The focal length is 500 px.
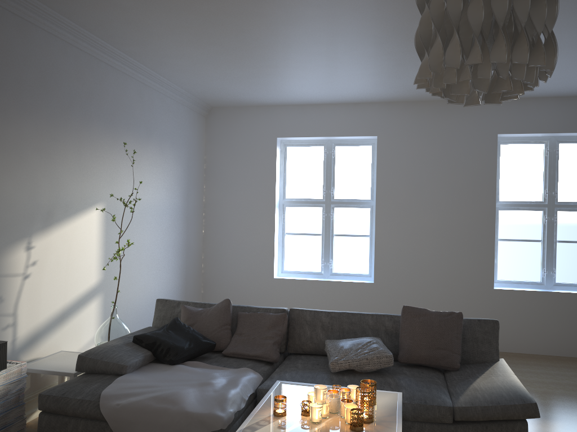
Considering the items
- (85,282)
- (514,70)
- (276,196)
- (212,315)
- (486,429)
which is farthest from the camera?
(276,196)

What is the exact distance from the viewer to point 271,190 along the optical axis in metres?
6.08

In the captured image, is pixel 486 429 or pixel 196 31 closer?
pixel 486 429

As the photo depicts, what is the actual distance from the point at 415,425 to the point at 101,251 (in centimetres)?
282

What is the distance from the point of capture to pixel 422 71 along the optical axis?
1.32 metres

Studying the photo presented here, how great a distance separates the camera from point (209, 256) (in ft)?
20.6

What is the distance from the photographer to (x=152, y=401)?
259 centimetres

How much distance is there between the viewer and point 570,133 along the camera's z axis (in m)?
5.38

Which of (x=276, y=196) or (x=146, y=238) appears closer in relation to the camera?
(x=146, y=238)

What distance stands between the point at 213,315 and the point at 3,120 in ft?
6.22

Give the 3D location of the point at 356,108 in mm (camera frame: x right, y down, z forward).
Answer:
(802, -1350, 5855)

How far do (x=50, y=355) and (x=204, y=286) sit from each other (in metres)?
2.87

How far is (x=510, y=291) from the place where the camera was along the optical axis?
216 inches

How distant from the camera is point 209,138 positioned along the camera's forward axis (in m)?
6.27

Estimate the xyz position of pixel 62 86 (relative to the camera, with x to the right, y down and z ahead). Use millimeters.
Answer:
(-1653, -1007, 3652)

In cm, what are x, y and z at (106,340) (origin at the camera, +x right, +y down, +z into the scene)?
(-136, 87, 372)

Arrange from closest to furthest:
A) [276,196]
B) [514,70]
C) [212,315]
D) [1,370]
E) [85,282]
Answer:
[514,70] < [1,370] < [212,315] < [85,282] < [276,196]

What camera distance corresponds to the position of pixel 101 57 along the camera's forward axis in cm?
407

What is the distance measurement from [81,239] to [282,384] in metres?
2.13

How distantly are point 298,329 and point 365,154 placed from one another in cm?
304

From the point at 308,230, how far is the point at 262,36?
291 cm

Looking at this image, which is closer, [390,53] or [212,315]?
[212,315]

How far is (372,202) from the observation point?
601 centimetres
